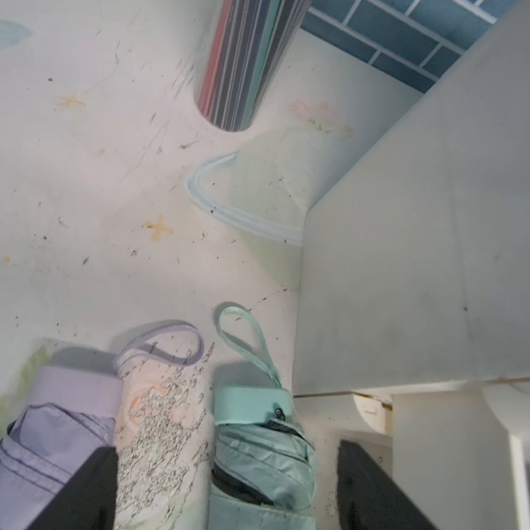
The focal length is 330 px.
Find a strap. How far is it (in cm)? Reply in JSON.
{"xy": [135, 349], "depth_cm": 24.2}
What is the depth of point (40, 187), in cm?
26.3
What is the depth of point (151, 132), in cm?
31.1
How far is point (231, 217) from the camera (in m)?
0.304
